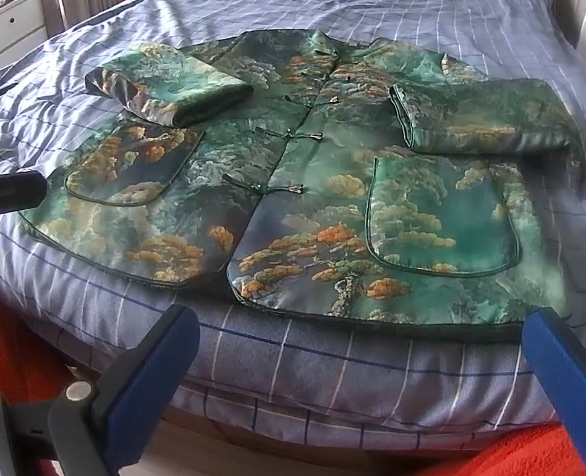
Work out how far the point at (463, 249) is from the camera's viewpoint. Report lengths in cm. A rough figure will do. 29
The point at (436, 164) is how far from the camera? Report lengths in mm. 364
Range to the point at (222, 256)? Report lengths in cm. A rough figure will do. 30
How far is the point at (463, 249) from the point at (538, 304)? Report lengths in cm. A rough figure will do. 8
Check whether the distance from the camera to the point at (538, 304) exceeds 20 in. No.
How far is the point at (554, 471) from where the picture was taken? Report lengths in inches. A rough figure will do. 7
